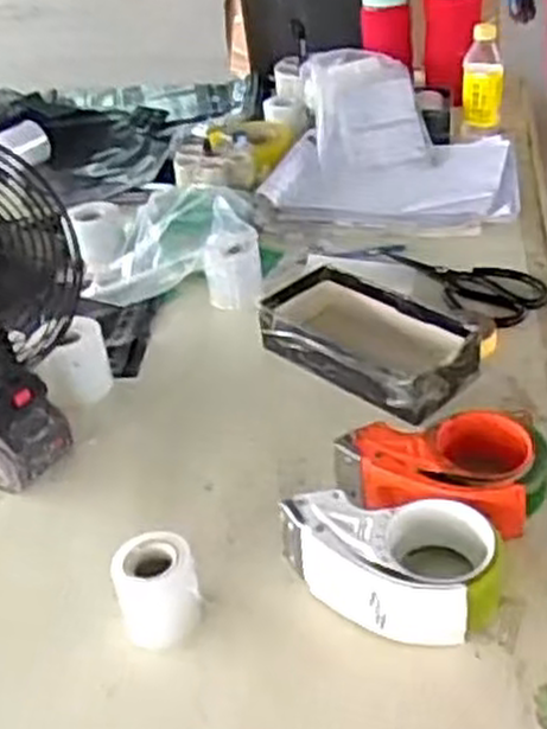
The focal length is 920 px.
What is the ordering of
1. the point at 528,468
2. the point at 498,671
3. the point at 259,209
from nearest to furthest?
the point at 498,671, the point at 528,468, the point at 259,209

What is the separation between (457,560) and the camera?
0.69 metres

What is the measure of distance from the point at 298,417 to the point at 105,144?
64.0cm

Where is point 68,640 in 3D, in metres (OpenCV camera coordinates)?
(-0.146, 0.199, 0.689)

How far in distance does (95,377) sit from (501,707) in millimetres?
484

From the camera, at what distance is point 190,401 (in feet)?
3.00

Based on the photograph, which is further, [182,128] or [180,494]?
[182,128]

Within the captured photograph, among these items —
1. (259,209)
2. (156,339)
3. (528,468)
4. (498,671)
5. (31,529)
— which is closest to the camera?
(498,671)

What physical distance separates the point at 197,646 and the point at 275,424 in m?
0.25

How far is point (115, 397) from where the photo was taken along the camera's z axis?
90.7 centimetres

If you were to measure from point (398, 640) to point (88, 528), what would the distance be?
27.5 cm

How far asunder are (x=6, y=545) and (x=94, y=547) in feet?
0.24

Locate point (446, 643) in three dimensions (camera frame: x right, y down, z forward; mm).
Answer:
(120, 193, 635)

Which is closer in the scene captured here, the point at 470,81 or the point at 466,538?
the point at 466,538

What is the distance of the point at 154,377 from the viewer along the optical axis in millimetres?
934

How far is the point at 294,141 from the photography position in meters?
1.28

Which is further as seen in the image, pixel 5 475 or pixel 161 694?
pixel 5 475

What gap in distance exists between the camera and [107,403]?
0.90 m

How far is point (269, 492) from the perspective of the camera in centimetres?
78.9

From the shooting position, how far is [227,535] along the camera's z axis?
0.76 m

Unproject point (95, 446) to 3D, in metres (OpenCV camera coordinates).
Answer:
(-0.158, 0.073, 0.850)

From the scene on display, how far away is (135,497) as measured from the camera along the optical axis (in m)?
0.79

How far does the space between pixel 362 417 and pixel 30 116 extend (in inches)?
28.66
